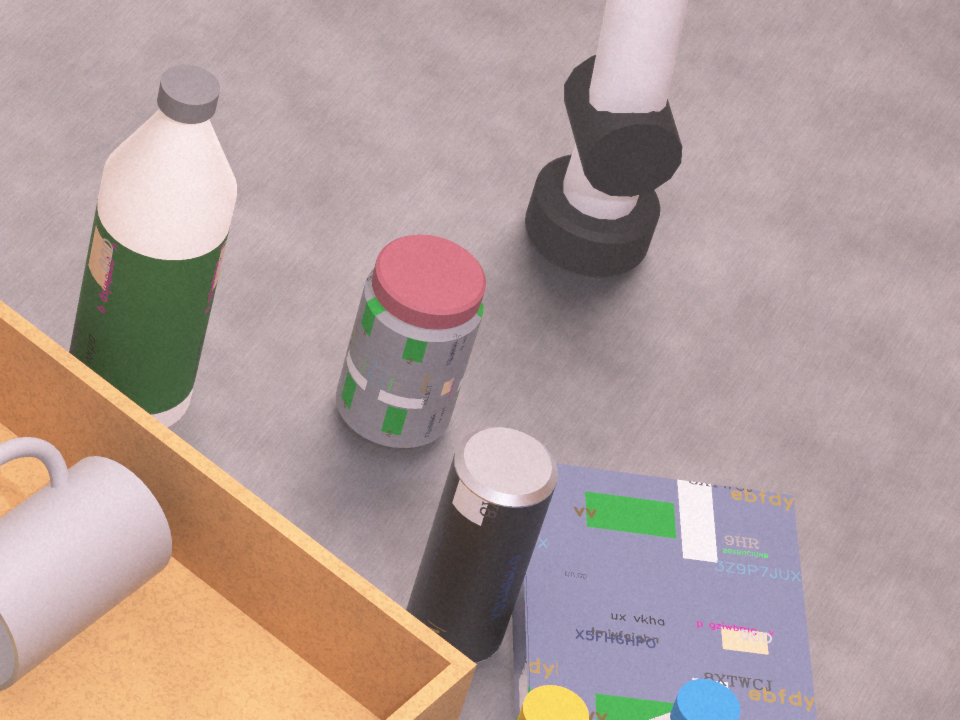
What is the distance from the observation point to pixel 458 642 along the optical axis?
178.8 centimetres

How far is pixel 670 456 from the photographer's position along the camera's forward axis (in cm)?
194.5

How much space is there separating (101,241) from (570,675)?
32.9 cm

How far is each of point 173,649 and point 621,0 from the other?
17.30 inches

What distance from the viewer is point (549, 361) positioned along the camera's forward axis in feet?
6.486

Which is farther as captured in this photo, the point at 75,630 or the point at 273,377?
the point at 273,377

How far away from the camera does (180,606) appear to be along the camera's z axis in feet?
5.873

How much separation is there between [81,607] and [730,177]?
58.5cm

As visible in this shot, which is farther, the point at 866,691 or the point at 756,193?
the point at 756,193

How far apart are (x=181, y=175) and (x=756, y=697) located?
400 mm

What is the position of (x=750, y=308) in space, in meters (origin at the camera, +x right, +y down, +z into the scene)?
(0.159, -0.030, 2.044)

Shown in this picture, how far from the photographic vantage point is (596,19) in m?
2.200

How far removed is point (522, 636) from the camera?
1.801 metres

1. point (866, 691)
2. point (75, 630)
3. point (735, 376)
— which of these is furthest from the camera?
point (735, 376)

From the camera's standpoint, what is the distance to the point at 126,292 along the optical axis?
5.895 feet

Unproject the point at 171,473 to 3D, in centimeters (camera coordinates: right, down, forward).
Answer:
(-15.8, 5.8, 177.7)

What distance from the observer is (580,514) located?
1.858m
